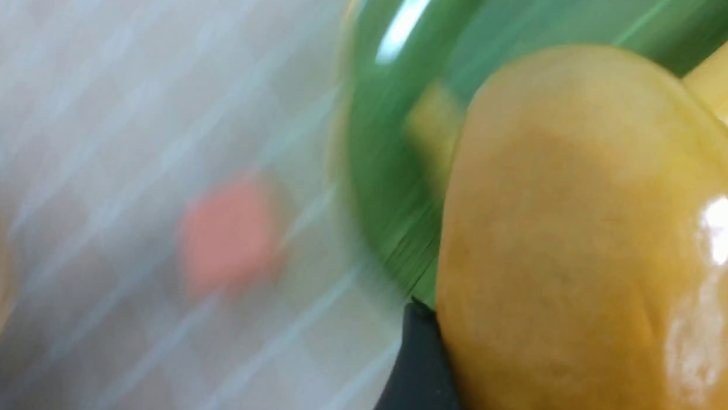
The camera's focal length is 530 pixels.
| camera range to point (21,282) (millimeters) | 308 |
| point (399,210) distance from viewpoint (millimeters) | 277 |
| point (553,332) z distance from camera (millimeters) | 84 |
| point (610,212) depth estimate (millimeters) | 83 |
